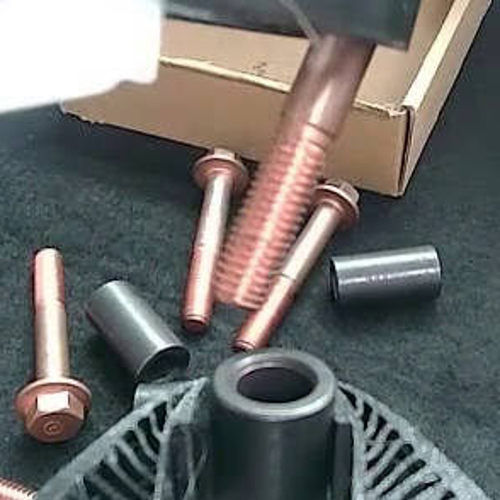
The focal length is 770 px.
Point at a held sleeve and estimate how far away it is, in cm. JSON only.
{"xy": [271, 473], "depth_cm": 11.5}
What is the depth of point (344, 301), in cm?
26.0
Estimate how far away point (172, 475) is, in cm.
10.7
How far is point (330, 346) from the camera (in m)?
0.26
